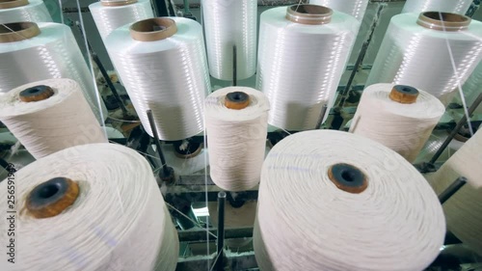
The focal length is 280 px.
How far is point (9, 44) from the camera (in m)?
0.498
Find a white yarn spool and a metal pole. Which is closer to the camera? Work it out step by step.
White yarn spool: at (340, 213), depth: about 32.2 cm
Metal pole: at (157, 142), depth: about 54.7 cm
Depths: 32.2 < 54.7
Closer to the camera: white yarn spool
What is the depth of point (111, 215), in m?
0.321
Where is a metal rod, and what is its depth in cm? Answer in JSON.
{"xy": [361, 55], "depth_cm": 65.1}
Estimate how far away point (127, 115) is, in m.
0.748
